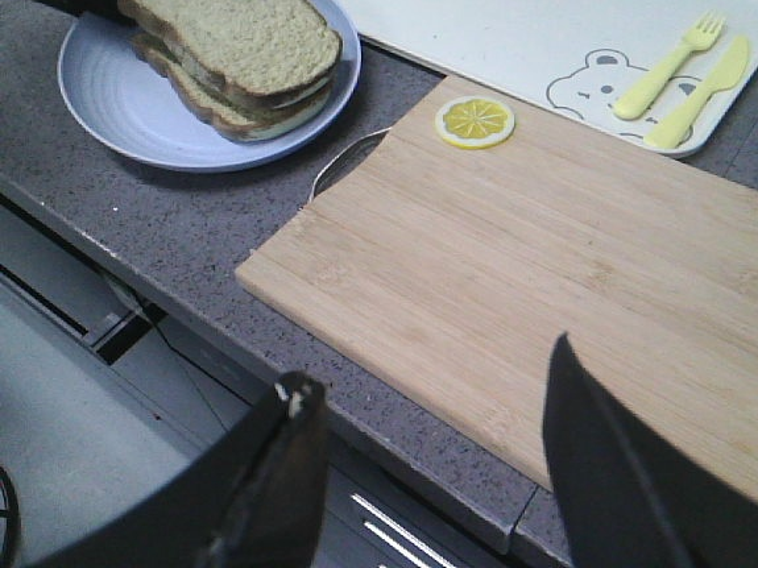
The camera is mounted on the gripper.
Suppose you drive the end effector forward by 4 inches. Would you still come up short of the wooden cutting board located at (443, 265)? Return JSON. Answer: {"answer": true}
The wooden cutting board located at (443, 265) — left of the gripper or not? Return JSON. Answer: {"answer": false}
